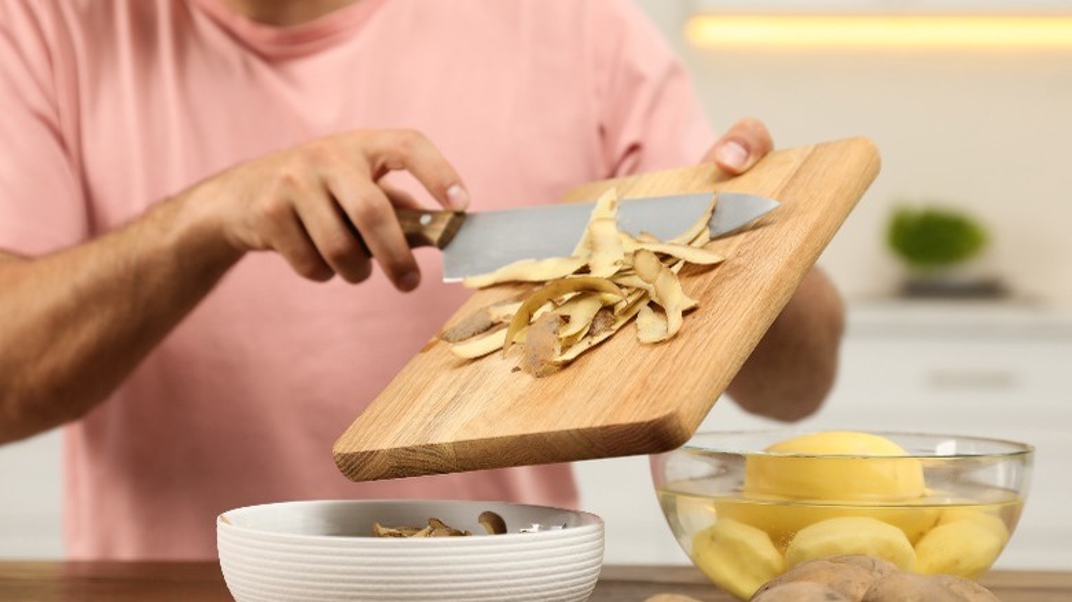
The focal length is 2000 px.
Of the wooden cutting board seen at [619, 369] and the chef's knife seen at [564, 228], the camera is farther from the chef's knife.
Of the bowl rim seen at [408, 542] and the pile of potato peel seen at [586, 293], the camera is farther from the pile of potato peel.
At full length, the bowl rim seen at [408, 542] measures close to 20.2 cm.
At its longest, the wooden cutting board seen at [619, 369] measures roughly 33.2 cm.
